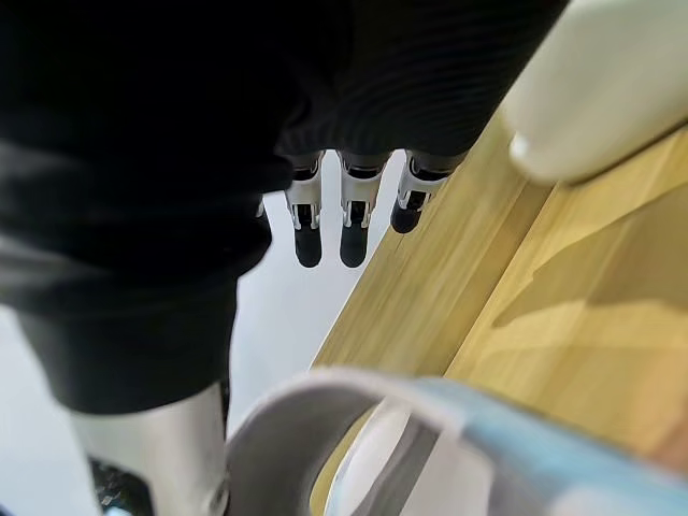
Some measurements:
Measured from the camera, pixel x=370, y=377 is 8.7 cm away.
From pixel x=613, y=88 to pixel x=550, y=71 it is 2.5 cm.
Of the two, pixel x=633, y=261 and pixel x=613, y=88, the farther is pixel x=613, y=88.
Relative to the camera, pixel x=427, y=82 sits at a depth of 5.6 cm.
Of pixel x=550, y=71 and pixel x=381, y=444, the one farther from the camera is pixel x=381, y=444.
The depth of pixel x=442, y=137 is 7.8 cm.
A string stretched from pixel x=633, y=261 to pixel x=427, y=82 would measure 10.4 cm.
